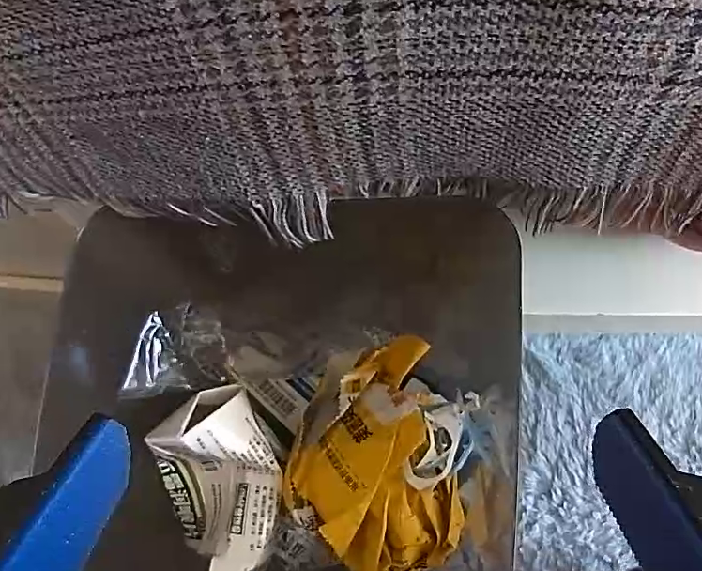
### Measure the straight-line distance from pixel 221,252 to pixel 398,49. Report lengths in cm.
Somewhere around 14.9cm.

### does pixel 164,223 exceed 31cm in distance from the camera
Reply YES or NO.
NO.

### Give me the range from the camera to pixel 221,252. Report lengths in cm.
The camera is 26.2cm from pixel 221,252.

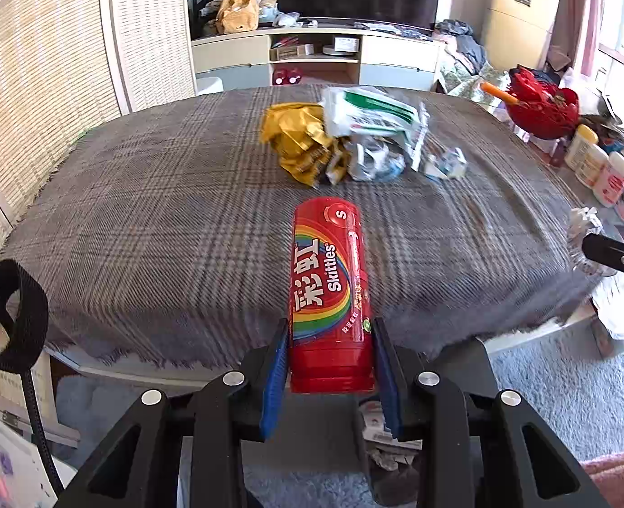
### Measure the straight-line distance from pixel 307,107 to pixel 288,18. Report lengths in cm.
Somewhere around 145.9cm.

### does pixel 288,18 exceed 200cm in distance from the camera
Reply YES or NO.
NO.

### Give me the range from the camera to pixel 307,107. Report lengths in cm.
The camera is 24.4cm from pixel 307,107.

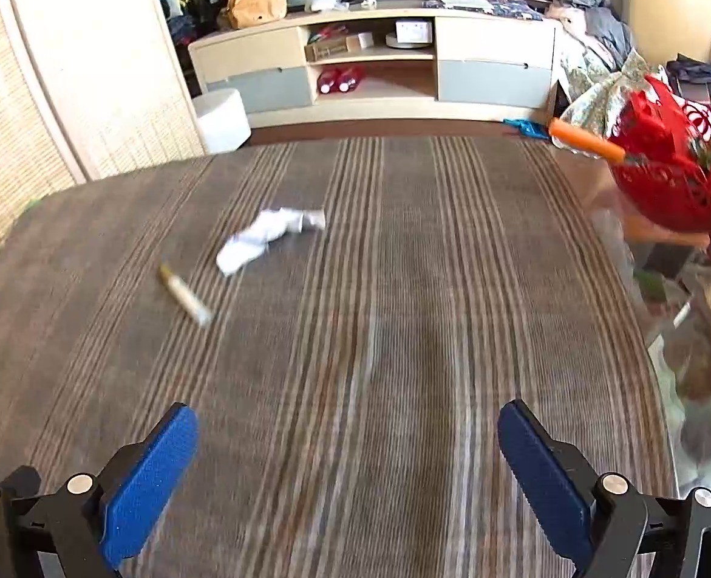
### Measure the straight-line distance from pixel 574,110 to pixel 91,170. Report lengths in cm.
Somewhere around 155.0cm.

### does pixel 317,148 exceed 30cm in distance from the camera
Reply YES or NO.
YES.

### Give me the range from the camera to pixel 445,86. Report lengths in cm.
The camera is 126.9cm from pixel 445,86.

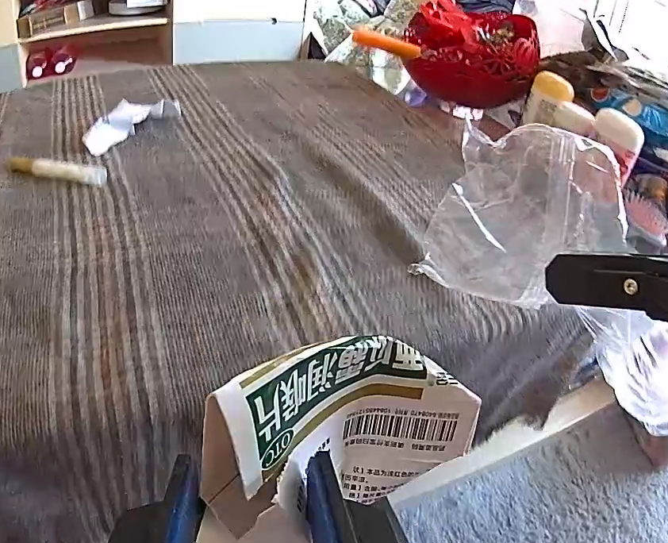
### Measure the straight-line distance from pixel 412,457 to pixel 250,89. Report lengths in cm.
Somewhere around 50.5cm.

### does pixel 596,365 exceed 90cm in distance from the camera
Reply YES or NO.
NO.

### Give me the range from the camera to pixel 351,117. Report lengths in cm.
The camera is 52.2cm from pixel 351,117.

